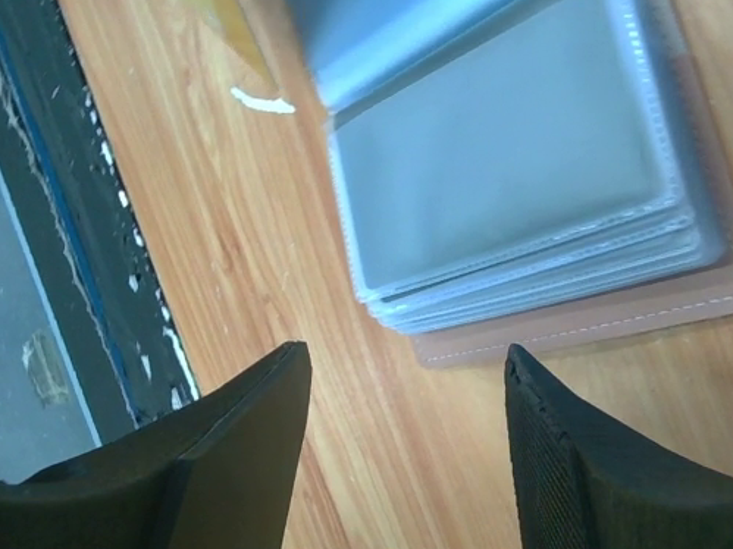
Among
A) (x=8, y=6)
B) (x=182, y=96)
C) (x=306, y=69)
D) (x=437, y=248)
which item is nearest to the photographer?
(x=437, y=248)

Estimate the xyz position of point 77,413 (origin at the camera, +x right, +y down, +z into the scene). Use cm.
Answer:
(-17.5, 8.5, 40.3)

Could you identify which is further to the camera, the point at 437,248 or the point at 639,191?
the point at 437,248

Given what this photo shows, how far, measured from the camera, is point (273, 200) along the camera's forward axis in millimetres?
238

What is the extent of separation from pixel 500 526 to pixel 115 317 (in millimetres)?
235

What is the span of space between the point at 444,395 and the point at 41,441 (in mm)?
364

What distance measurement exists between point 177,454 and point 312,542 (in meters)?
0.209

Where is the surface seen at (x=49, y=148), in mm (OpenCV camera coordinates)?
(-166, -67, 350)

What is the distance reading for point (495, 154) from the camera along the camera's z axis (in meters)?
0.148

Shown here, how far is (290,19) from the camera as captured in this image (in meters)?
0.211

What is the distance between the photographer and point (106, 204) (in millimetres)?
325

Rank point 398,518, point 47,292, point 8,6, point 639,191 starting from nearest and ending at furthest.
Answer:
point 639,191
point 398,518
point 8,6
point 47,292

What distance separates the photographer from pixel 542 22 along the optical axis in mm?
137

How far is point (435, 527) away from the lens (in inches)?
8.63

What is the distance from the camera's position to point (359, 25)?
0.176 m

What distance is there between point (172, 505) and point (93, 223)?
0.966ft

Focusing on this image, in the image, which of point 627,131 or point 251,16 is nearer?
point 627,131

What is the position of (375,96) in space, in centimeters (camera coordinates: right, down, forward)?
(0.3, -4.9, 17.4)

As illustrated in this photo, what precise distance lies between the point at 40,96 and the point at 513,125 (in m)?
0.291

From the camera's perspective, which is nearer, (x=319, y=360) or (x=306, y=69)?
(x=306, y=69)

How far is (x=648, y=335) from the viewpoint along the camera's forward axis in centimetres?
15.2

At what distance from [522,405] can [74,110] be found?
29.2 cm

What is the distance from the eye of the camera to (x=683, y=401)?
0.149m
